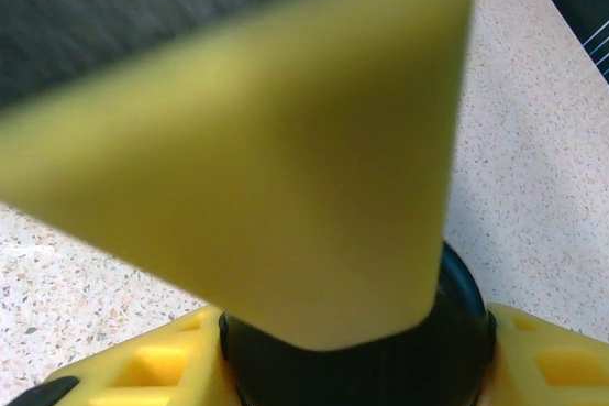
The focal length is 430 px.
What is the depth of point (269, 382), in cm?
7.2
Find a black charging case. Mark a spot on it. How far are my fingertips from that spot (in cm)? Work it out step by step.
Where the fingertips would meet: at (359, 330), depth ≈ 9.3 cm
Black charging case: at (352, 386), depth ≈ 7.0 cm
Ahead = object depth - fingertip depth = 7.0 - 9.3 = -2.3 cm
Right of the fingertips ≈ -0.2 cm
Down from the fingertips ≈ 0.1 cm
Straight-line distance = sqrt(ahead^2 + right^2 + down^2) = sqrt((-2.3)^2 + (-0.2)^2 + 0.1^2) = 2.3 cm
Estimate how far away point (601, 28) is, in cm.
60.4
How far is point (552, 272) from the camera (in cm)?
38.4
